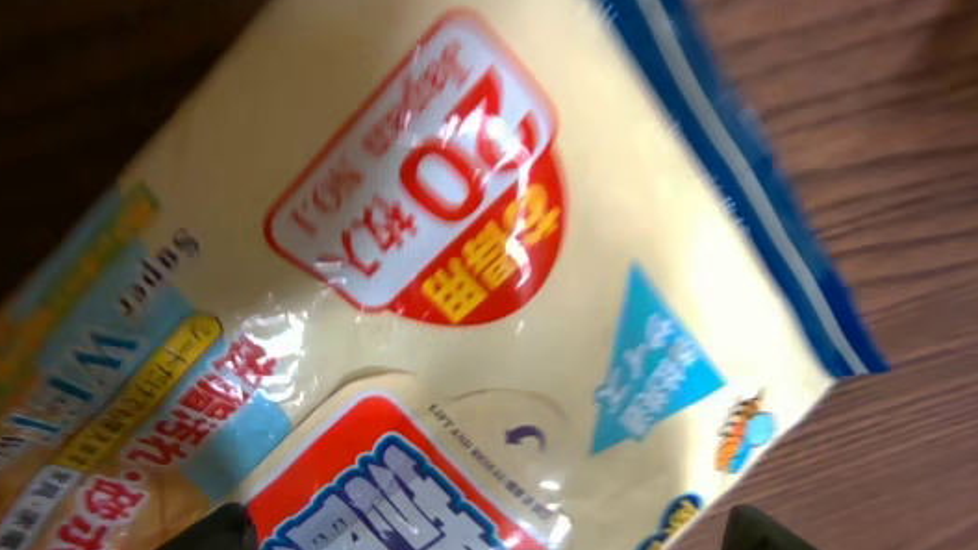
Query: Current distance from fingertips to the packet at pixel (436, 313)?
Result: 38 mm
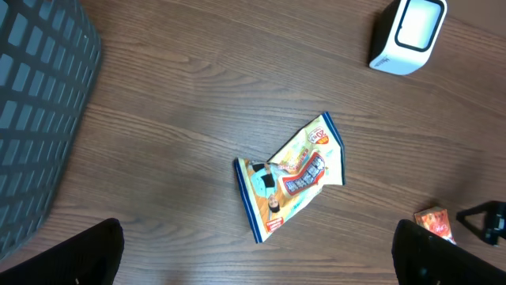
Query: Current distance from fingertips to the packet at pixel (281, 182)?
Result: 325 mm
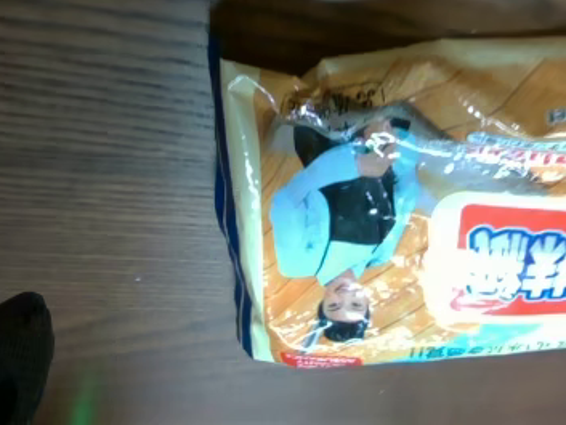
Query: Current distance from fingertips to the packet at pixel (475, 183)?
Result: 63 mm
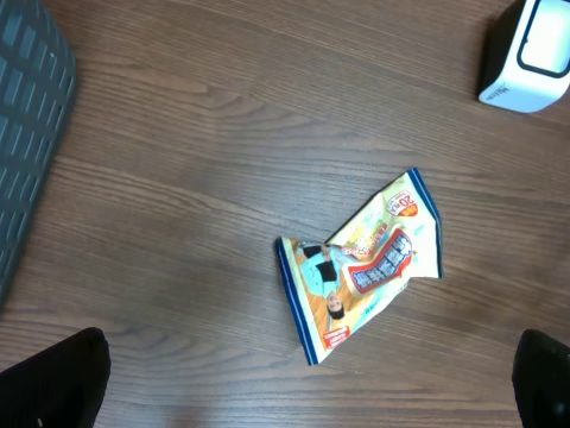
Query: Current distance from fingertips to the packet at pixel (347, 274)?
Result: 325 mm
